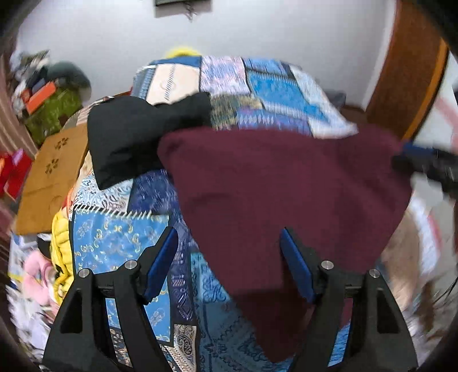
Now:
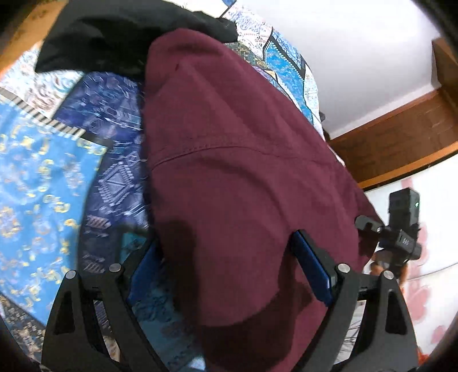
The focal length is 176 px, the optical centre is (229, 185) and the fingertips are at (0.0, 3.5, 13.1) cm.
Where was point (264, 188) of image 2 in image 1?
[251, 200]
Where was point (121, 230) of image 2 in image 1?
[189, 253]
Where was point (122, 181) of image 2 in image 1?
[183, 229]
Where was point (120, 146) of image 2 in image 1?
[176, 211]
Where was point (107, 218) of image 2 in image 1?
[181, 252]
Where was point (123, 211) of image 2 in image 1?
[187, 243]
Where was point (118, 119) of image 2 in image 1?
[168, 197]
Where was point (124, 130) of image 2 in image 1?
[174, 201]
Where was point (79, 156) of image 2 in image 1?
[154, 226]
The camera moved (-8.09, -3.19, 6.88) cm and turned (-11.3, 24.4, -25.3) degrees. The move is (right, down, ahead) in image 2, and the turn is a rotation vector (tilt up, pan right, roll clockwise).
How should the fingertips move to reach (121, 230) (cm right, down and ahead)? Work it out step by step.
Match in image 1: (189, 253)
Lens distortion: large, but it has little effect on this depth
With the camera's turn undone = (189, 253) rotated by (11.3, -24.4, 25.3) degrees = (77, 182)
Disparity in y = 182 − 230 = -48 px
Pixels from centre = 182 − 185 = -3 px
Depth = (focal length × move down − pixels from centre × move ahead) / disparity = (176 × (-3.19) − (-3) × 6.88) / (-48) = (-561.44 − (-20.64)) / (-48) = -540.8 / (-48) = 11.3 cm
Right of the camera ≈ -8.2 cm
Down from the camera ≈ 3.4 cm
Offset = (right, down, depth) − fingertips = (-8.2, 3.4, 11.3) − (0.0, 3.5, 13.1) = (-8.2, -0.1, -1.8) cm
Would closing now pinch that exact spot? no
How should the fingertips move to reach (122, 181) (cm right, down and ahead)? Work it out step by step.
Match in image 1: (183, 229)
Lens distortion: too large to triangulate
Depth ≈ 12.4 cm
Right of the camera ≈ -8.7 cm
Down from the camera ≈ -0.3 cm
Offset = (right, down, depth) − fingertips = (-8.7, -0.3, 12.4) − (0.0, 3.5, 13.1) = (-8.7, -3.8, -0.7) cm
Would closing now pinch that exact spot? no
